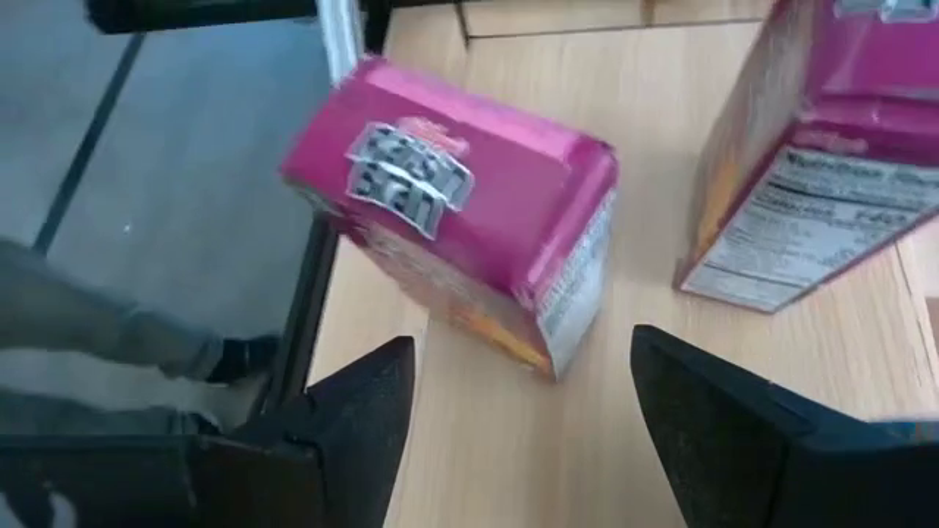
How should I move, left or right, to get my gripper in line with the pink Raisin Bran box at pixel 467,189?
Left

